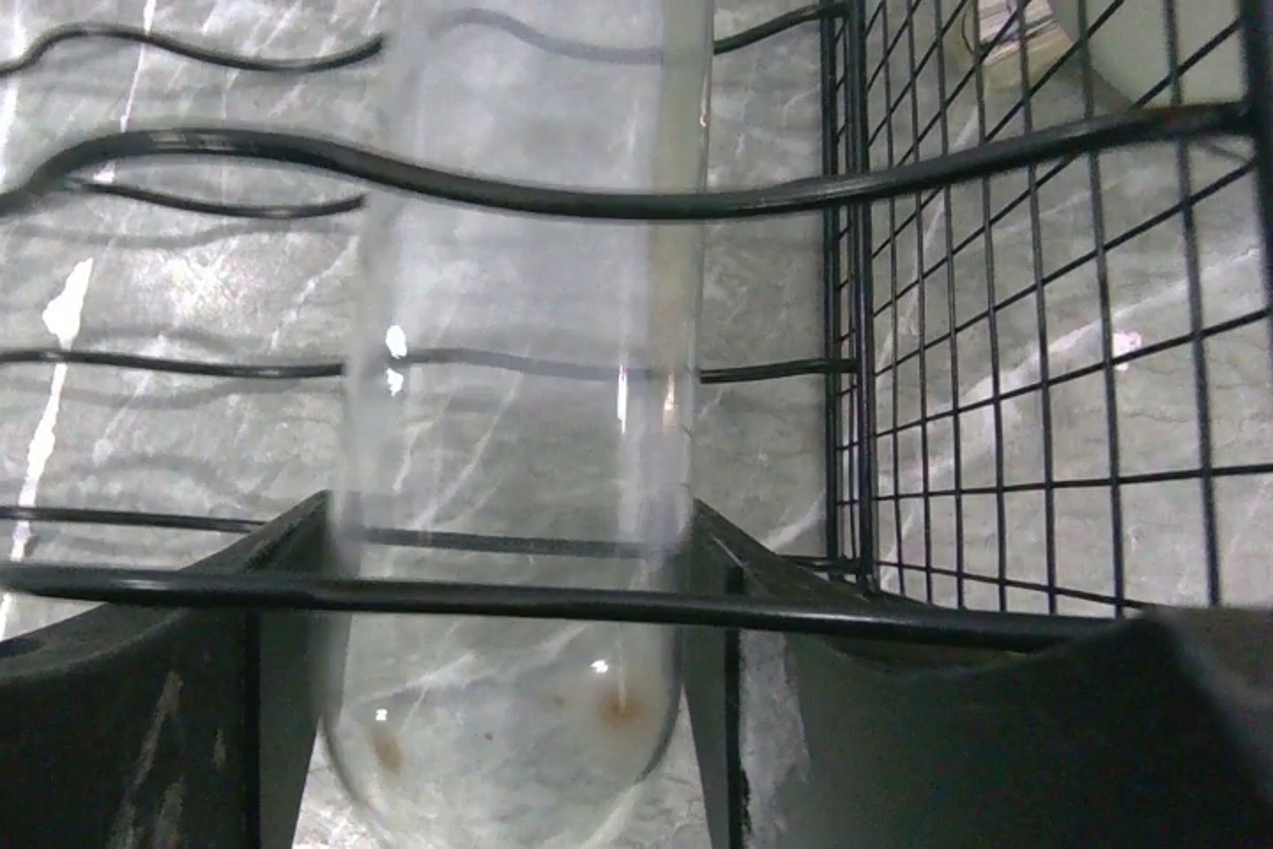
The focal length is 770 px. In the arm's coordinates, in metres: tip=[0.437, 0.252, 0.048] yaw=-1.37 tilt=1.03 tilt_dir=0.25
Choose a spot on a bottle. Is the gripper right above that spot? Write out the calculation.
Bottle: at (520, 358)
Spot straight below the gripper: (523, 521)
Gap right in the picture ≈ 0.000 m
Gap up in the picture ≈ 0.039 m
Picture right, in the arm's axes = (cos(yaw), sin(yaw)) = (cos(-1.37), sin(-1.37)) = (0.199, -0.980)
Picture up, in the arm's axes = (-sin(yaw), cos(yaw)) = (0.980, 0.199)
Move = gap right × picture right + gap up × picture up = 0.000 × (0.199, -0.980) + 0.039 × (0.980, 0.199) = (0.038, 0.008) m
Target = tip + move = (0.437, 0.252) + (0.038, 0.008) = (0.475, 0.260) m
Length of the move = √(0.038² + 0.008²) = 0.039 m
Lined up (within 0.02 m)? 0.039 ≥ 0.02, so no
